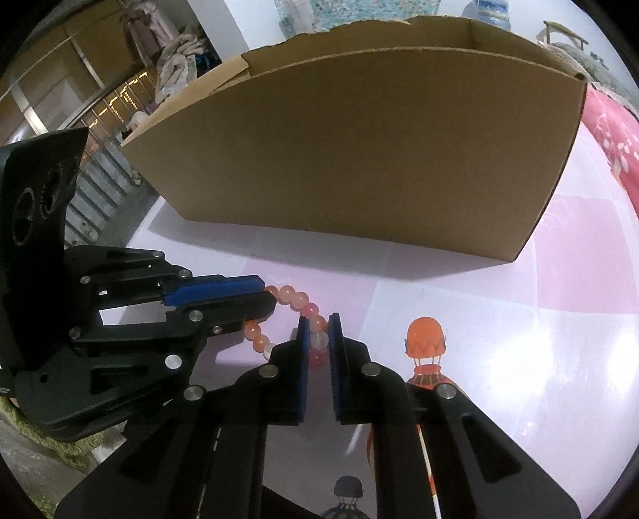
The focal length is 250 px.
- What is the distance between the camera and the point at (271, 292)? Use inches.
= 6.1
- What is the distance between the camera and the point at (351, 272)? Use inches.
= 5.7
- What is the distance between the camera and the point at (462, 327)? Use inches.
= 4.2
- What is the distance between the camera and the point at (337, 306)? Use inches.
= 5.4
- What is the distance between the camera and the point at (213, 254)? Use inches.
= 7.6
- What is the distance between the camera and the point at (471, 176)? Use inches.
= 3.1
